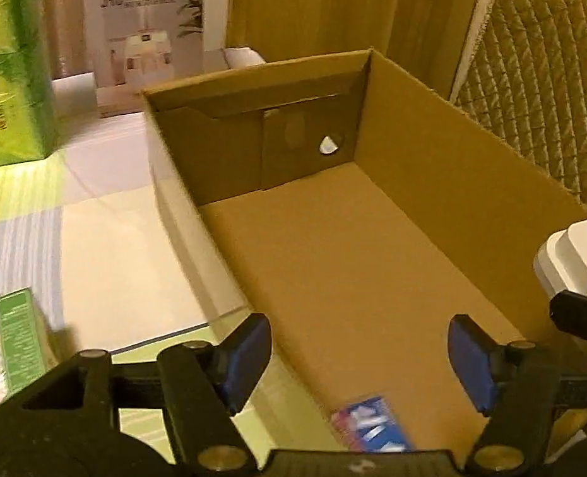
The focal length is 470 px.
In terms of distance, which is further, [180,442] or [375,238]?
[375,238]

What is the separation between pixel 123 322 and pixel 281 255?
14.1 centimetres

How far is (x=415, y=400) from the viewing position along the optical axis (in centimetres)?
30.7

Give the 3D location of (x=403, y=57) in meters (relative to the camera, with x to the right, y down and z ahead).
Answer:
(0.203, -0.345, 0.837)

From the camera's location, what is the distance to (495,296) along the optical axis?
0.359 metres

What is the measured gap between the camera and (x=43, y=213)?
41.1cm

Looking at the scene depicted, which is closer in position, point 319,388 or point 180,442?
point 180,442

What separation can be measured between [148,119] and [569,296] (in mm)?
281

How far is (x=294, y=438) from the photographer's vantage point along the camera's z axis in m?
0.215

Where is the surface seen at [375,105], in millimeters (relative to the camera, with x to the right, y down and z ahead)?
(75, -124, 424)

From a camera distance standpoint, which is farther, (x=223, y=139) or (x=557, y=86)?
(x=557, y=86)

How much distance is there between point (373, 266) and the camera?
1.293ft

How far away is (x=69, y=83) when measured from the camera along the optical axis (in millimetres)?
581

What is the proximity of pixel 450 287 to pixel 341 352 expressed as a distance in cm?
11.4

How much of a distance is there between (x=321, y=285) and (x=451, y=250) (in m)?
0.119

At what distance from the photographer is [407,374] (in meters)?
0.322

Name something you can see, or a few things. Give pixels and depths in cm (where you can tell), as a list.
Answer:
- open brown cardboard box [370,249]: 40.7 cm
- blue rectangular floss-pick case [370,428]

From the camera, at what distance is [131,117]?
0.530 metres
